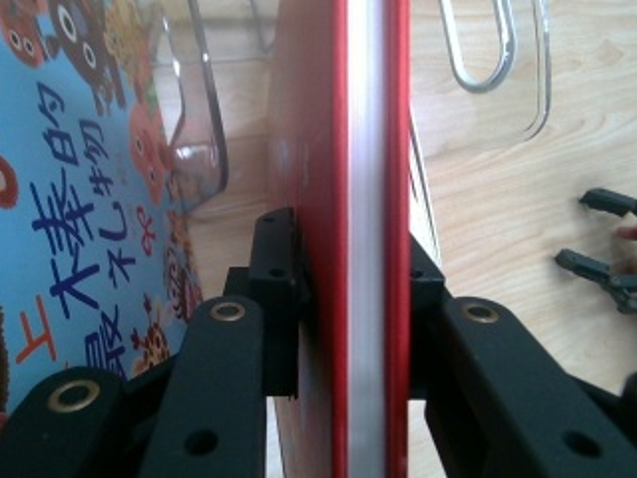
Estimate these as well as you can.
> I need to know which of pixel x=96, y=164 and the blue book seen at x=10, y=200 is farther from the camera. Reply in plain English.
In terms of distance to the camera, between pixel x=96, y=164 and the blue book seen at x=10, y=200 the larger belongs to pixel x=96, y=164.
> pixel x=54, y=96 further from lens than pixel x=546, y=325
No
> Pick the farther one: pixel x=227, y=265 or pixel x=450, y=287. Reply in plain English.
Comparing pixel x=227, y=265 with pixel x=450, y=287, the object at greater depth is pixel x=450, y=287.
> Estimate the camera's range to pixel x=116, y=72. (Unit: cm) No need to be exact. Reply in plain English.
Pixel x=116, y=72 has a depth from the camera of 19 centimetres.
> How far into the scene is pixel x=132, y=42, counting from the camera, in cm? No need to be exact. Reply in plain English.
Pixel x=132, y=42 is at a depth of 23 centimetres.
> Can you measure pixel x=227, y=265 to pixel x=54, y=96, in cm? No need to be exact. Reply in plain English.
Pixel x=227, y=265 and pixel x=54, y=96 sit about 18 centimetres from each other.
